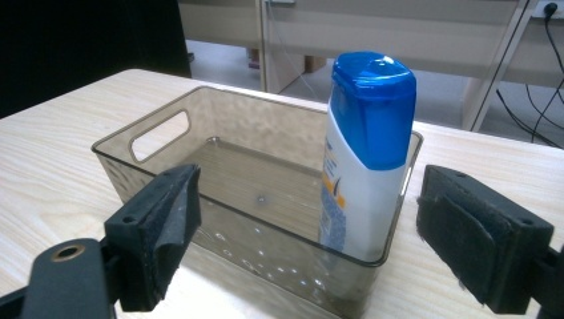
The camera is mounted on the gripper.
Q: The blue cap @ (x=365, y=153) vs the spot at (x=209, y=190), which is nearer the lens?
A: The blue cap @ (x=365, y=153).
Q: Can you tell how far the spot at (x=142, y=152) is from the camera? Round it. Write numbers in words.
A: Thirty-eight centimetres.
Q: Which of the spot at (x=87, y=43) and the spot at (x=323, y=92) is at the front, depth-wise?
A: The spot at (x=87, y=43).
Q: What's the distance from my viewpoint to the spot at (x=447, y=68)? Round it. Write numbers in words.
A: One hundred twenty-eight centimetres.
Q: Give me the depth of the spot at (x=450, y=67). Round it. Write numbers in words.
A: One hundred twenty-seven centimetres.
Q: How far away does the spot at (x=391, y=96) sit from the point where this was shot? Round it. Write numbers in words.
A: Twelve centimetres.
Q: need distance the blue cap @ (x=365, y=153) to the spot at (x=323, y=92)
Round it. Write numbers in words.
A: One hundred seventy-nine centimetres.
